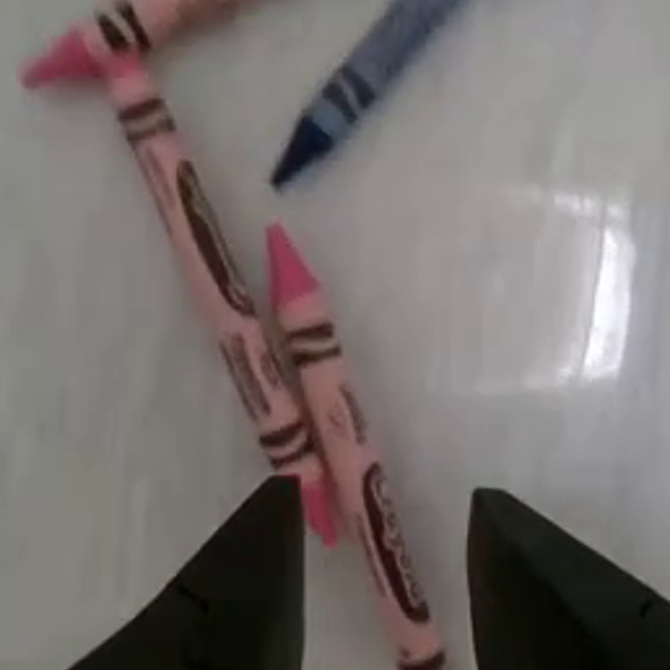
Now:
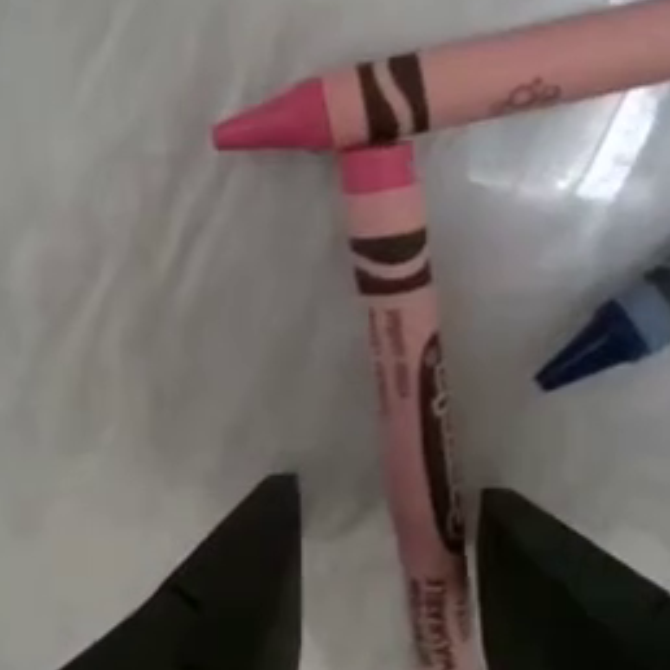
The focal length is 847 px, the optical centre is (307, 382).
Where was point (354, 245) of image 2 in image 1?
[119, 118]
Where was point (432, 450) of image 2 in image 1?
[203, 238]
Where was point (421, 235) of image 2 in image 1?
[159, 101]
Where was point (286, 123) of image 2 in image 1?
[60, 57]
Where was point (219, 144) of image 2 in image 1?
[24, 82]
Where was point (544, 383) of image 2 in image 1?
[274, 183]
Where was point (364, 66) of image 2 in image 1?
[97, 12]
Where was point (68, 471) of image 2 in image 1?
out of view
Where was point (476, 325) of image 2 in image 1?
[218, 159]
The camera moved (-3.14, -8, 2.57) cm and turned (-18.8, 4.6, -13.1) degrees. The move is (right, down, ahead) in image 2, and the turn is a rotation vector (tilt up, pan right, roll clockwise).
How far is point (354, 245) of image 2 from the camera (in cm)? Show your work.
Match in image 1: (119, 118)
Lens distortion: small
With the camera's turn undone = (119, 118) rotated by (18.8, -4.6, 13.1) degrees = (118, -300)
Shift in y = -300 − 245 = -545 px
Pixels from centre = -300 − 382 = -682 px
Depth = (focal length × move down − pixels from centre × move ahead) / shift = (847 × (-8) − (-682) × 2.57) / (-545) = (-6776 − (-1752.74)) / (-545) = -5023.26 / (-545) = 9.2 cm
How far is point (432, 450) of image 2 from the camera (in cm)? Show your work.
Match in image 1: (203, 238)
Lens distortion: small
With the camera's turn undone = (203, 238) rotated by (18.8, -4.6, 13.1) degrees = (191, -111)
Shift in y = -111 − 450 = -561 px
Pixels from centre = -111 − 382 = -493 px
Depth = (focal length × move down − pixels from centre × move ahead) / shift = (847 × (-8) − (-493) × 2.57) / (-561) = (-6776 − (-1267.01)) / (-561) = -5508.99 / (-561) = 9.8 cm
